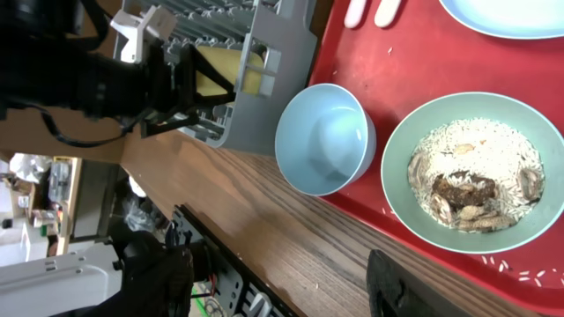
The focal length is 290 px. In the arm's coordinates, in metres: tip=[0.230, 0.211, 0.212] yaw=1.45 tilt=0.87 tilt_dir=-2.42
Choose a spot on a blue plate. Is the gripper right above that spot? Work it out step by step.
Blue plate: pixel (509, 18)
Spot straight below the gripper: (436, 217)
Gap right in the image ≈ 0.060 m
Gap up in the image ≈ 0.164 m
Image right, in the arm's axes = (cos(yaw), sin(yaw)) = (cos(1.45), sin(1.45)) = (0.121, 0.993)
Image up, in the arm's axes = (-sin(yaw), cos(yaw)) = (-0.993, 0.121)
Move = gap right × image right + gap up × image up = 0.060 × (0.121, 0.993) + 0.164 × (-0.993, 0.121) = (-0.156, 0.079) m
Target = tip + move = (0.230, 0.211) + (-0.156, 0.079) = (0.074, 0.290) m
Distance to move = √((-0.156)² + 0.079²) = 0.175 m
Lined up (within 0.02 m)? 0.175 ≥ 0.02, so no
